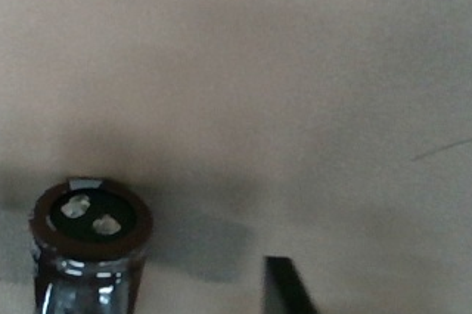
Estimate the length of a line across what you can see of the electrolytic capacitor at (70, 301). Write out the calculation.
Real span: about 2.3 cm
Edges: (36, 300), (133, 304)
Span in the image = sqrt((133 - 36)^2 + (304 - 300)^2) = 97 px
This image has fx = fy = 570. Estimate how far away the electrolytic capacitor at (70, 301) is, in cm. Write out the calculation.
Distance = focal length * real span / span in the image = 570 * 2.3 / 97 = 13.5 cm
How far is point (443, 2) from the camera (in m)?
0.127
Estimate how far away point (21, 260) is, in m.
0.163
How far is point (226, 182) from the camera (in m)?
0.149
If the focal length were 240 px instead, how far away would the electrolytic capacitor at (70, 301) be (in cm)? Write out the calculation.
Distance = focal length * real span / span in the image = 240 * 2.3 / 97 = 5.7 cm
